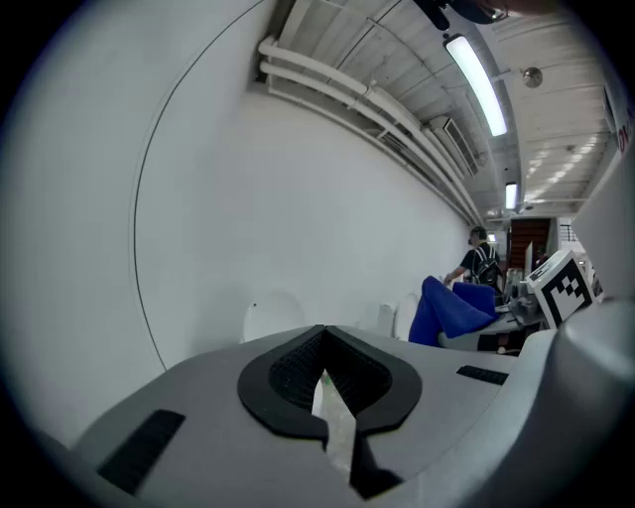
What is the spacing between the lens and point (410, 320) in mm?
1298

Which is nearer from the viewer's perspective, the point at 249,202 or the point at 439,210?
the point at 249,202

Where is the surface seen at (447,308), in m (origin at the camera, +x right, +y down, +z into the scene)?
(0.134, 0.058, 0.124)

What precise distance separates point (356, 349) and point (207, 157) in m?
1.451

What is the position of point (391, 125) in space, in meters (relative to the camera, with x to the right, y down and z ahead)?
(0.801, -1.433, 1.285)

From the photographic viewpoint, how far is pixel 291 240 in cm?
123.4

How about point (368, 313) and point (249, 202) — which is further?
point (368, 313)

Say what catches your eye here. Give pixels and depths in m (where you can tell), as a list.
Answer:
- lid (273,317): 0.889 m
- person (483,263)

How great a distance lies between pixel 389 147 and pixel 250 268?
86.38 inches

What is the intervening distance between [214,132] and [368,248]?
1.853 meters

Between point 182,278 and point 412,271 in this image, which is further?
point 412,271

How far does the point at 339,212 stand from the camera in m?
1.443

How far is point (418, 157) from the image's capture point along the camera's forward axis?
5.826 ft

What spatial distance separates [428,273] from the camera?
7.629 ft

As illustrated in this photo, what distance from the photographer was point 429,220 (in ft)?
7.549

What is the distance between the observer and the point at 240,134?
0.984 metres

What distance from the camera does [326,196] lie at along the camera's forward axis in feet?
4.511

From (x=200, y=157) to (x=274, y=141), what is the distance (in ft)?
2.067
